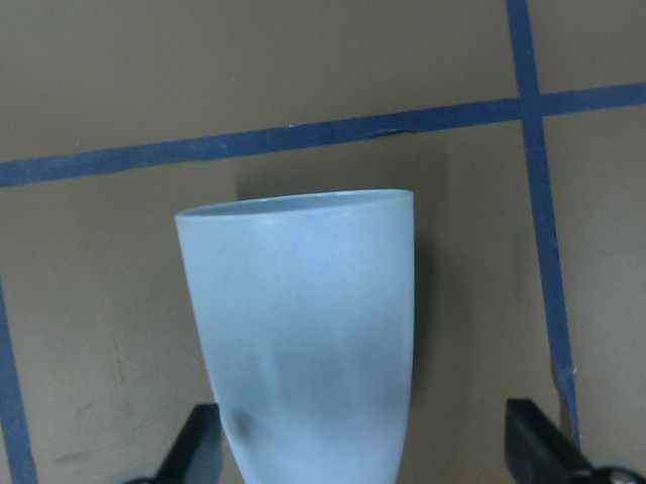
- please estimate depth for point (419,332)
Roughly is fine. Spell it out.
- Twenty centimetres
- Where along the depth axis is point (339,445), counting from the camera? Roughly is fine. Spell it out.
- Fourteen centimetres
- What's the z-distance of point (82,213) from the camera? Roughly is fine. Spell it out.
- Nineteen centimetres
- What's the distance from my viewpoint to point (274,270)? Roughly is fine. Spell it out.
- Thirteen centimetres
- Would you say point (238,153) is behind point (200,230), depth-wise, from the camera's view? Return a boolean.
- True
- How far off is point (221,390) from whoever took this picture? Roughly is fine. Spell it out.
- Fifteen centimetres
